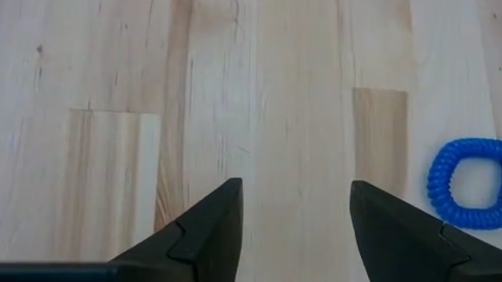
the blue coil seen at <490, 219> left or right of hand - Right.
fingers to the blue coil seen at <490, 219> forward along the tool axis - 43 mm.
